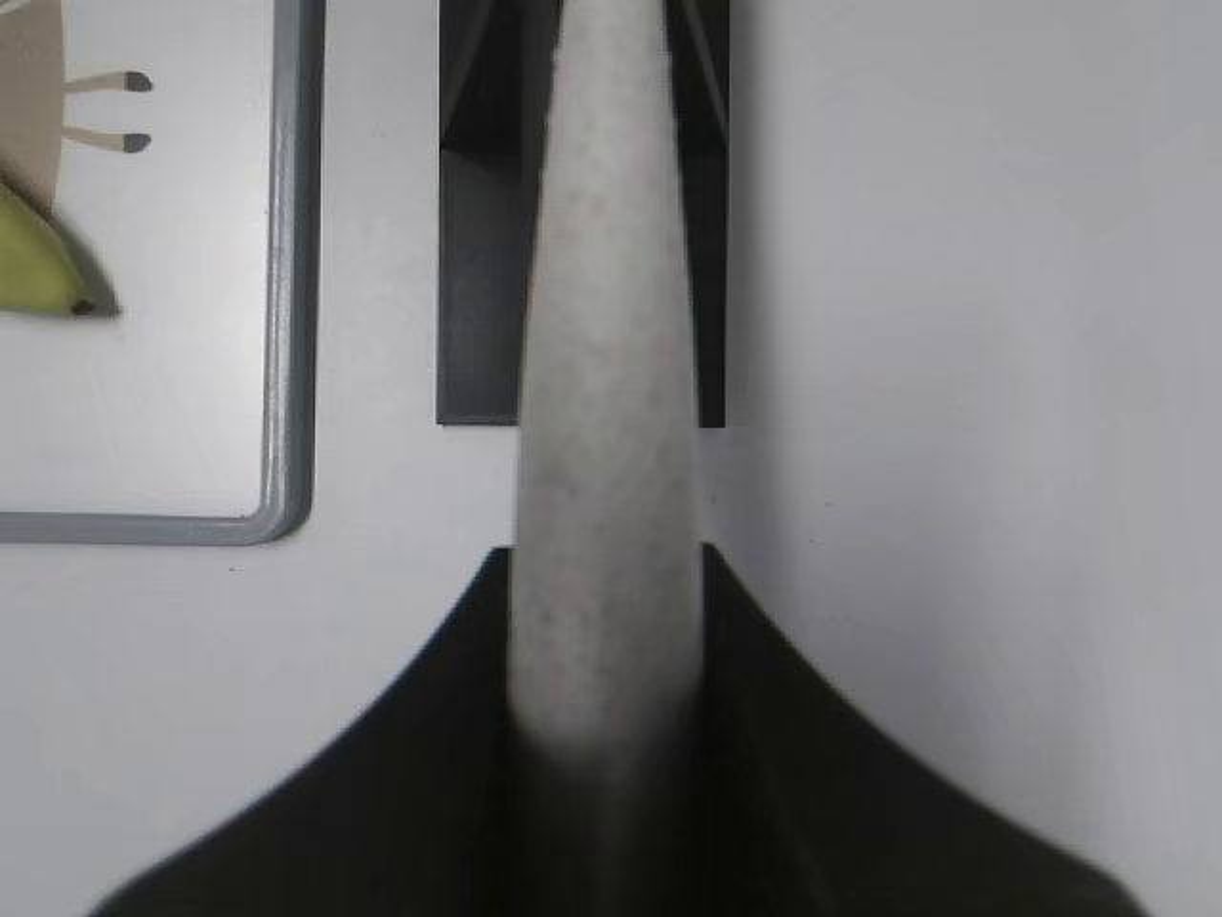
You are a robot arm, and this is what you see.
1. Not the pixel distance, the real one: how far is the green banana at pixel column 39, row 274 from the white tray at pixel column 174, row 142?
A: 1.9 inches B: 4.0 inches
A
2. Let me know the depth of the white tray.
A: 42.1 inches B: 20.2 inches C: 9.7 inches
C
